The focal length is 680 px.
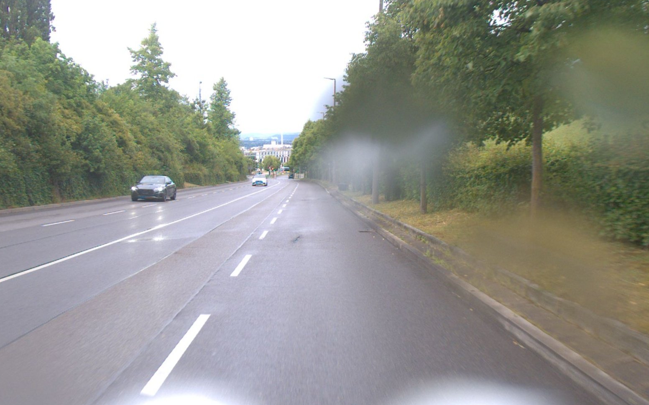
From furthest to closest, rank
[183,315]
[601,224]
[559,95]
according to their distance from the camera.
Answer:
[559,95] → [601,224] → [183,315]

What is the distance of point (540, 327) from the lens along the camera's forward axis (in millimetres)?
6411

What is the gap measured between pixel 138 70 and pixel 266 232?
2115 inches

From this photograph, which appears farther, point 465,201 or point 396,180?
point 396,180

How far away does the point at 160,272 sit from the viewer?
10.7 m

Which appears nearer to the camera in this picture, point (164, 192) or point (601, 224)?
point (601, 224)

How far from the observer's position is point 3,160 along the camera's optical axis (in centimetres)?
2481

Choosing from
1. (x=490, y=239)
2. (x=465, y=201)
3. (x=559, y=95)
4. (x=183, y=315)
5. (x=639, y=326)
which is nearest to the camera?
(x=639, y=326)

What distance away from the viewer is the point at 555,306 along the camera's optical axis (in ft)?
23.5

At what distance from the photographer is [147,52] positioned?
66730 millimetres

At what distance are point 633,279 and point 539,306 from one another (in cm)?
98

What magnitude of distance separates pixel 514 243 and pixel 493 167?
12.4 ft

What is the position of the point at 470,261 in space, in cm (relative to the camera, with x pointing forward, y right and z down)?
(1082, 232, 90)

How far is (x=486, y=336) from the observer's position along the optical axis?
6905mm

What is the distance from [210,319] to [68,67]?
36707 millimetres

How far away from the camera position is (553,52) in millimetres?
9393

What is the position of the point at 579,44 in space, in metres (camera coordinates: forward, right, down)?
(9.37, 3.55, -2.10)

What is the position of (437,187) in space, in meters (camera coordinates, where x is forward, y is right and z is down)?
(21.38, 3.57, -0.45)

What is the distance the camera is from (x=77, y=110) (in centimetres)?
4002

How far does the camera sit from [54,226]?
18879 mm

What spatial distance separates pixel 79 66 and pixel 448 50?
34.7 m

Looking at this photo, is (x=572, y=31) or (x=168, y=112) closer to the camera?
(x=572, y=31)

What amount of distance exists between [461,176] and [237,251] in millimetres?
7068
